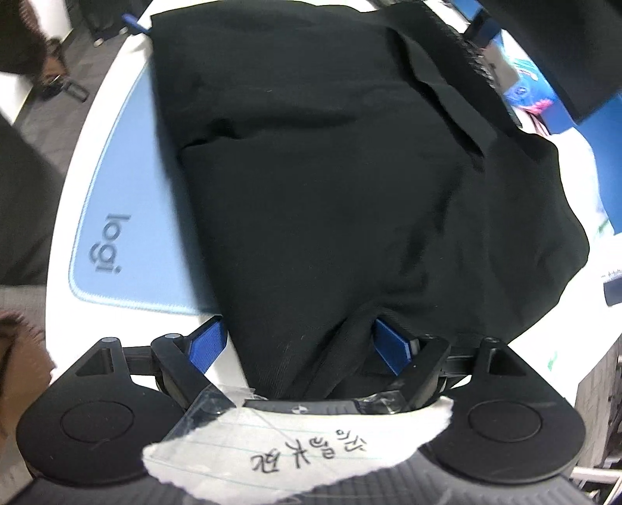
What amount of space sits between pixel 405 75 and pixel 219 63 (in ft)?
0.670

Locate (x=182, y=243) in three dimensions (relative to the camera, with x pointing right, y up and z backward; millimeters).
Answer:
(-84, 11, -188)

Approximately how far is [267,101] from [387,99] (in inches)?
4.75

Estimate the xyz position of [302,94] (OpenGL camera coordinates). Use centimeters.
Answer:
(0.0, 14.7, -22.6)

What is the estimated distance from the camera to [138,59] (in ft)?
0.737

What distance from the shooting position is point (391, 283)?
0.200 m

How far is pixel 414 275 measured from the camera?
205 mm

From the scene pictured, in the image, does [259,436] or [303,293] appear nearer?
[259,436]

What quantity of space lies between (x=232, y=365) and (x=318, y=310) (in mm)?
68

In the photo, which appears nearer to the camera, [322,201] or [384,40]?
[322,201]

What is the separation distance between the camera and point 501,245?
0.785 ft

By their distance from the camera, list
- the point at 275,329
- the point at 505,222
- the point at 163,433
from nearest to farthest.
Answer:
1. the point at 163,433
2. the point at 275,329
3. the point at 505,222

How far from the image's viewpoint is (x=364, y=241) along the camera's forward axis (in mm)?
202

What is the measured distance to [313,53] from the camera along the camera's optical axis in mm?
249

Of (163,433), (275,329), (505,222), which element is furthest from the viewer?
(505,222)

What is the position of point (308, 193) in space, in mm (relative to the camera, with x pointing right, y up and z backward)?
(4, 46, -201)

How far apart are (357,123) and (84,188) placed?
0.241 meters

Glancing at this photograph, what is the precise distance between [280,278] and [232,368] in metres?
0.069

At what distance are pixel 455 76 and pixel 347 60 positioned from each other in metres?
0.174

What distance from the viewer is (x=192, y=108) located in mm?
203

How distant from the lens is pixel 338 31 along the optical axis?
0.268m

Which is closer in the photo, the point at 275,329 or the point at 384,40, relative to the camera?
the point at 275,329

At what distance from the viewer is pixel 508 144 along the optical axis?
0.904 ft
